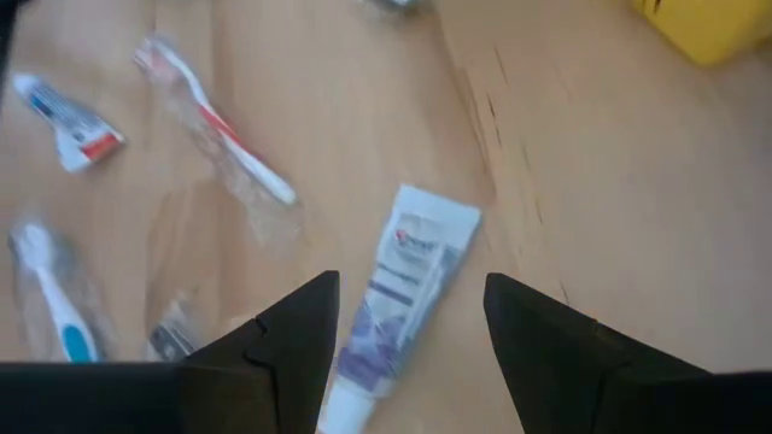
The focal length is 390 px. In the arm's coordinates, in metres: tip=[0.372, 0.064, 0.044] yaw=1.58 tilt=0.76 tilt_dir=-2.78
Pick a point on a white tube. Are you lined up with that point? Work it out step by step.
White tube: at (398, 289)
Spot straight below the gripper: (451, 309)
Offset right in the picture ~ -0.018 m
Offset up in the picture ~ 0.006 m
Picture right, in the arm's axes = (cos(yaw), sin(yaw)) = (cos(1.58), sin(1.58)) = (-0.009, 1.000)
Picture up, in the arm's axes = (-sin(yaw), cos(yaw)) = (-1.000, -0.009)
Move = offset right * picture right + offset up * picture up = -0.018 * (-0.009, 1.000) + 0.006 * (-1.000, -0.009) = (-0.006, -0.018) m
New position = tip + move = (0.372, 0.064) + (-0.006, -0.018) = (0.366, 0.046) m
Distance to move = sqrt((-0.006)**2 + (-0.018)**2) = 0.019 m
Lined up (within 0.02 m)? 0.019 < 0.02, so yes
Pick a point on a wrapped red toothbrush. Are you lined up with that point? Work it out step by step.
Wrapped red toothbrush: at (218, 121)
Spot straight below the gripper: (451, 309)
Offset right in the picture ~ -0.118 m
Offset up in the picture ~ 0.103 m
Picture right, in the arm's axes = (cos(yaw), sin(yaw)) = (cos(1.58), sin(1.58)) = (-0.009, 1.000)
Picture up, in the arm's axes = (-sin(yaw), cos(yaw)) = (-1.000, -0.009)
Move = offset right * picture right + offset up * picture up = -0.118 * (-0.009, 1.000) + 0.103 * (-1.000, -0.009) = (-0.102, -0.119) m
New position = tip + move = (0.372, 0.064) + (-0.102, -0.119) = (0.270, -0.055) m
Distance to move = sqrt((-0.102)**2 + (-0.119)**2) = 0.157 m
Lined up (within 0.02 m)? 0.157 >= 0.02, so no
